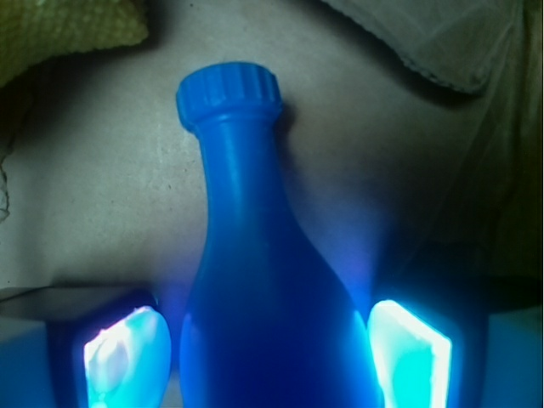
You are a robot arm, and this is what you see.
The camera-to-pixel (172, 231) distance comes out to 6.0 cm.
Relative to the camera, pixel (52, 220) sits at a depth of 6.1 cm.
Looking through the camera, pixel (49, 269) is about 6.2 cm away.
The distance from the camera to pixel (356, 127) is 5.6 cm.
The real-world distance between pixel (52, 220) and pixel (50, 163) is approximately 1.3 cm.
